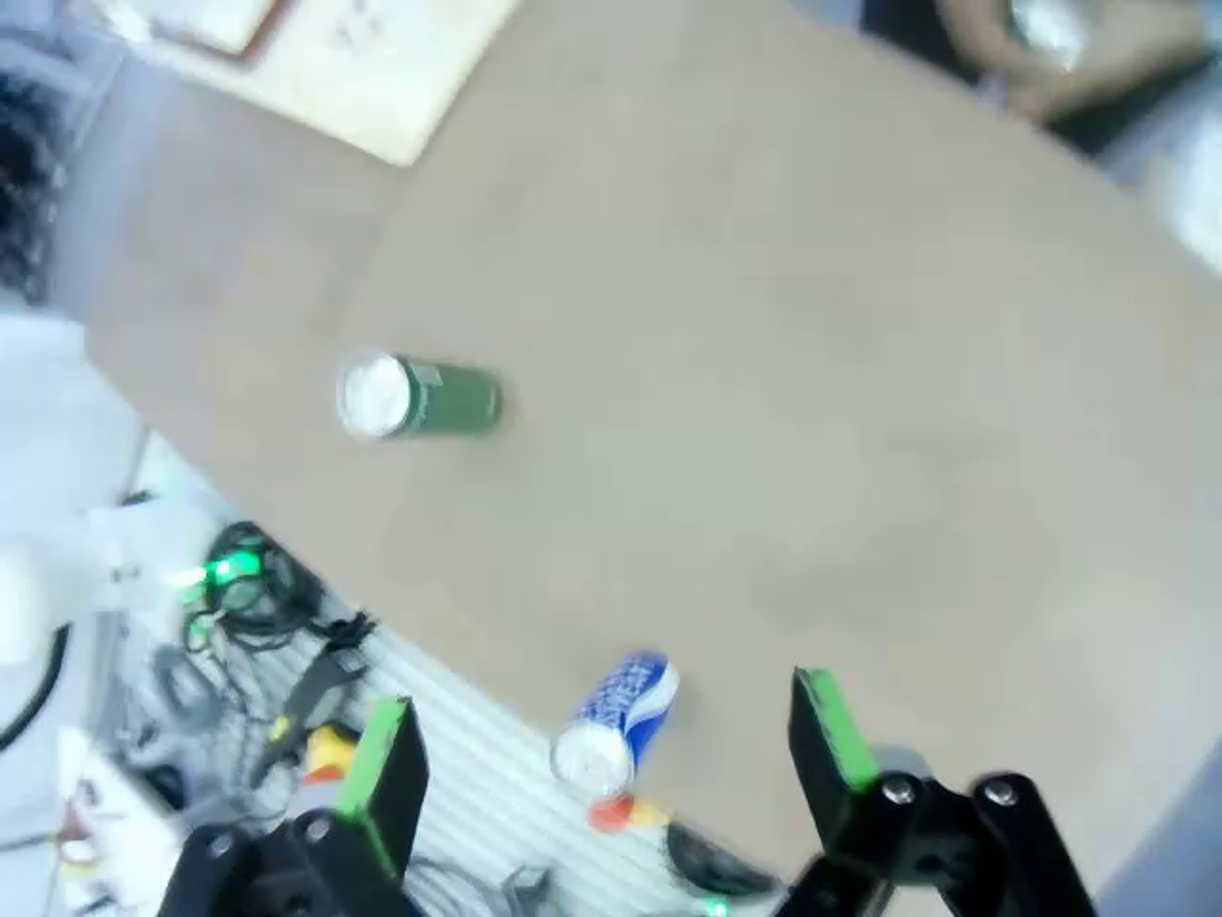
Of the blue can seen at x=600, y=749 or the green can seen at x=388, y=396, which one would someone be wrong to call the one on the left in this photo?
[1] the blue can
[2] the green can

[1] the blue can

A sideways reach starts at the green can seen at x=388, y=396 and ends at the blue can seen at x=600, y=749. Which image direction is that, right or left?
[1] left
[2] right

[2] right

